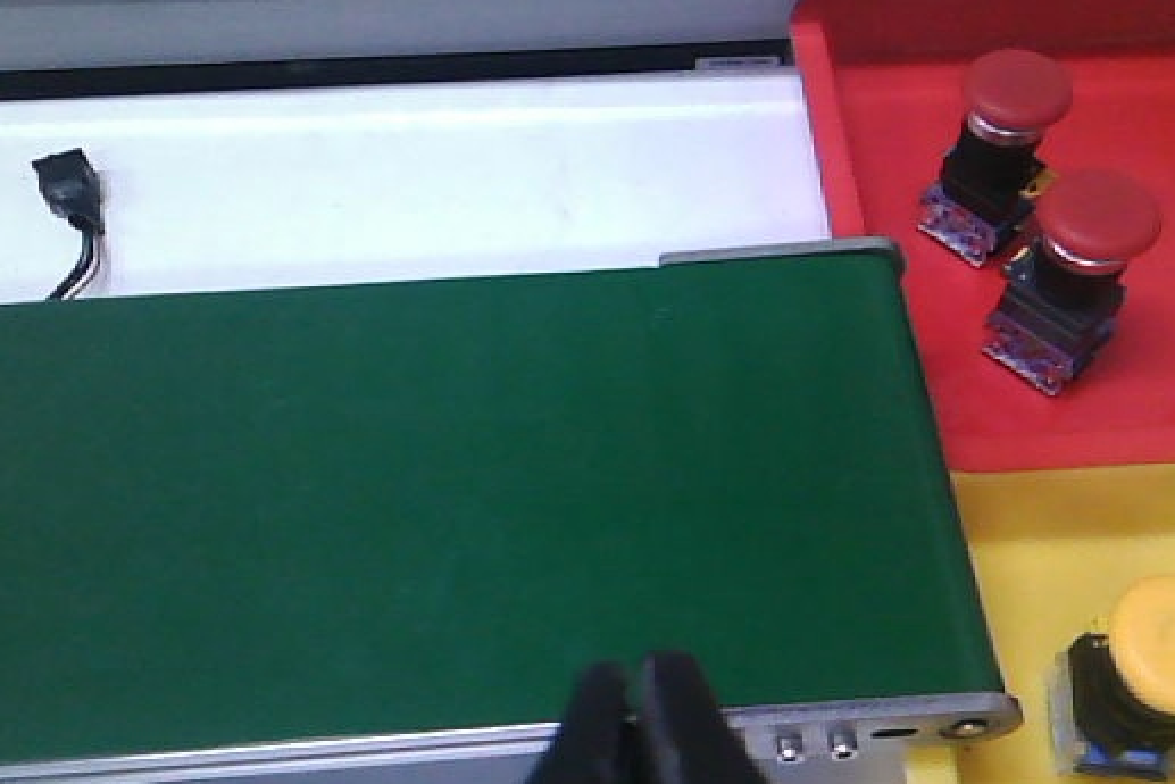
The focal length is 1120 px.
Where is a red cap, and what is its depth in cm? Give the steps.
Position in the image: (1017, 92)
Edge pixels: (964, 89), (1069, 89)
Span in pixels = 1069 − 964 = 105 px
True span ≈ 3.5 cm
Distance from the camera = focal length × true span / span in pixels = 1120 × 3.5 / 105 = 37.3 cm
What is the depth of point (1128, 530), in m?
0.376
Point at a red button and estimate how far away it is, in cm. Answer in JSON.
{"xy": [1094, 212], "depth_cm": 35.5}
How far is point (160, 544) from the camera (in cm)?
31.1
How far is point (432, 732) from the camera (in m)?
0.283
